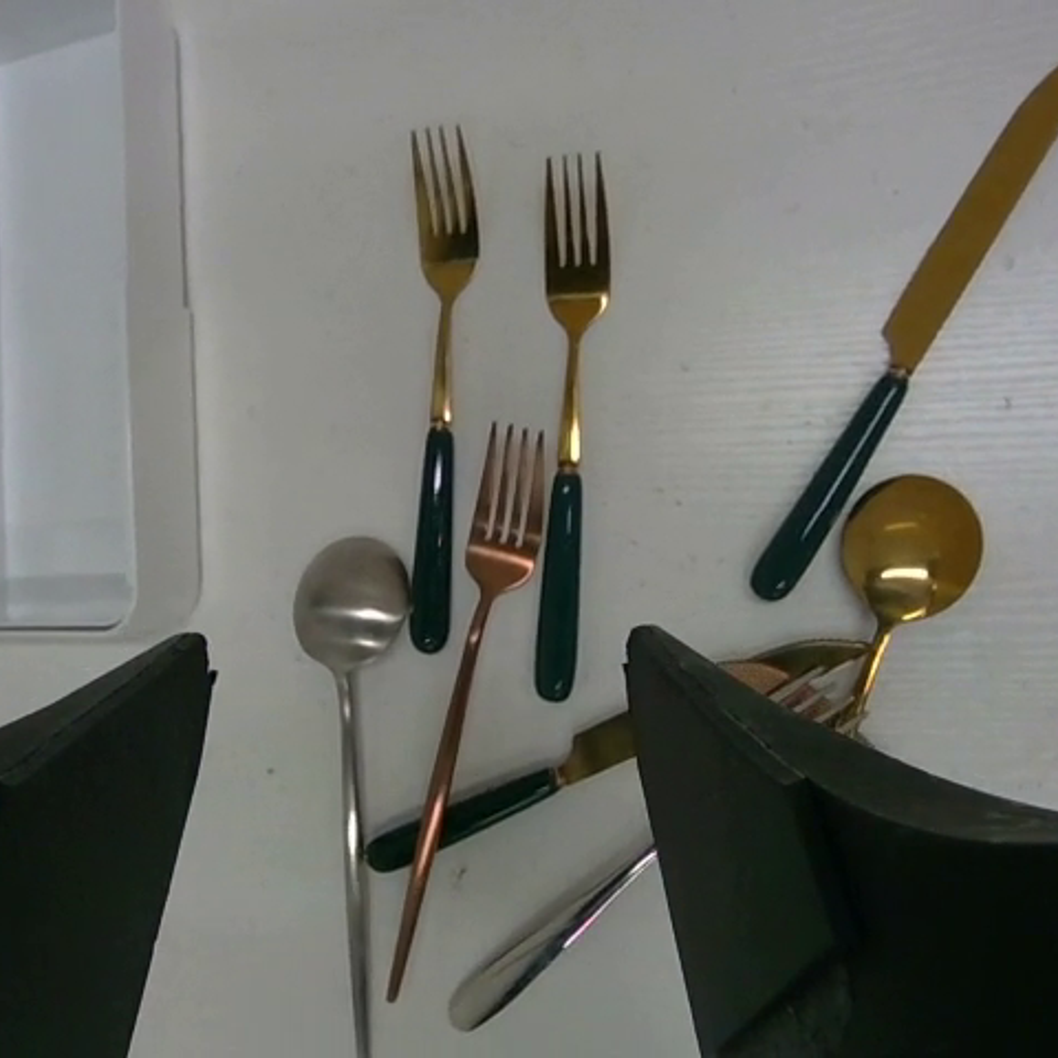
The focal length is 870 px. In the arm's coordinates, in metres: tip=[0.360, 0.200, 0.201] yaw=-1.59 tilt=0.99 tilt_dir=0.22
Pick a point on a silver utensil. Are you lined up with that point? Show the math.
Silver utensil: at (514, 973)
Going straight down, the gripper lands at: (599, 619)
Offset right in the image ≈ -0.035 m
Offset up in the image ≈ -0.130 m
Image right, in the arm's axes = (cos(yaw), sin(yaw)) = (cos(-1.59), sin(-1.59)) = (-0.019, -1.000)
Image up, in the arm's axes = (-sin(yaw), cos(yaw)) = (1.000, -0.019)
Move = offset right * image right + offset up * image up = -0.035 * (-0.019, -1.000) + (-0.130) * (1.000, -0.019) = (-0.129, 0.037) m
Target = tip + move = (0.360, 0.200) + (-0.129, 0.037) = (0.231, 0.237) m
Length of the move = sqrt((-0.129)^2 + 0.037^2) = 0.134 m
Lined up (within 0.02 m)? 0.134 >= 0.02, so no
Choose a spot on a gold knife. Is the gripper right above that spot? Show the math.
Gold knife: at (940, 287)
Going straight down, the gripper lands at: (599, 619)
Offset right in the image ≈ 0.113 m
Offset up in the image ≈ 0.104 m
Image right, in the arm's axes = (cos(yaw), sin(yaw)) = (cos(-1.59), sin(-1.59)) = (-0.019, -1.000)
Image up, in the arm's axes = (-sin(yaw), cos(yaw)) = (1.000, -0.019)
Move = offset right * image right + offset up * image up = 0.113 * (-0.019, -1.000) + 0.104 * (1.000, -0.019) = (0.102, -0.115) m
Target = tip + move = (0.360, 0.200) + (0.102, -0.115) = (0.462, 0.085) m
Length of the move = sqrt(0.102^2 + (-0.115)^2) = 0.154 m
Lined up (within 0.02 m)? 0.154 >= 0.02, so no
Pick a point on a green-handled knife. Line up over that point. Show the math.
Green-handled knife: at (488, 812)
Going straight down, the gripper lands at: (599, 619)
Offset right in the image ≈ -0.042 m
Offset up in the image ≈ -0.070 m
Image right, in the arm's axes = (cos(yaw), sin(yaw)) = (cos(-1.59), sin(-1.59)) = (-0.019, -1.000)
Image up, in the arm's axes = (-sin(yaw), cos(yaw)) = (1.000, -0.019)
Move = offset right * image right + offset up * image up = -0.042 * (-0.019, -1.000) + (-0.070) * (1.000, -0.019) = (-0.069, 0.043) m
Target = tip + move = (0.360, 0.200) + (-0.069, 0.043) = (0.291, 0.243) m
Length of the move = sqrt((-0.069)^2 + 0.043^2) = 0.081 m
Already lined up (within 0.02 m)? 0.081 >= 0.02, so no
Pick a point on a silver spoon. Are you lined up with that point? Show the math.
Silver spoon: at (349, 607)
Going straight down, the gripper lands at: (599, 619)
Offset right in the image ≈ -0.092 m
Offset up in the image ≈ 0.005 m
Image right, in the arm's axes = (cos(yaw), sin(yaw)) = (cos(-1.59), sin(-1.59)) = (-0.019, -1.000)
Image up, in the arm's axes = (-sin(yaw), cos(yaw)) = (1.000, -0.019)
Move = offset right * image right + offset up * image up = -0.092 * (-0.019, -1.000) + 0.005 * (1.000, -0.019) = (0.007, 0.092) m
Target = tip + move = (0.360, 0.200) + (0.007, 0.092) = (0.367, 0.292) m
Length of the move = sqrt(0.007^2 + 0.092^2) = 0.092 m
Lined up (within 0.02 m)? 0.092 >= 0.02, so no
